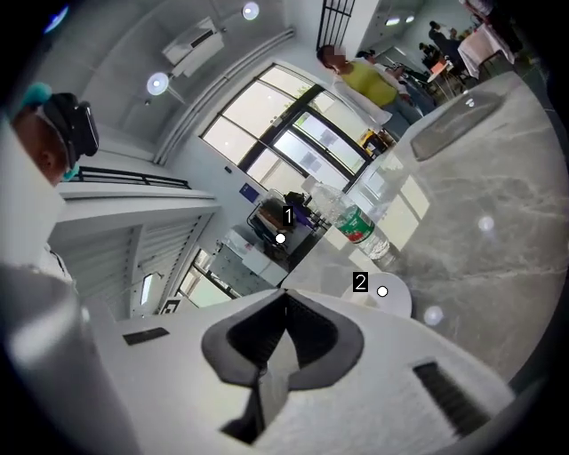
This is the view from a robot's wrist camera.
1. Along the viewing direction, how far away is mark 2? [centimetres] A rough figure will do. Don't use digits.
Twenty centimetres.
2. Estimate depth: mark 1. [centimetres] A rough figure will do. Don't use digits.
Two hundred ninety-three centimetres.
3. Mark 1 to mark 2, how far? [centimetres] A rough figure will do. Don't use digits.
Two hundred seventy-five centimetres.
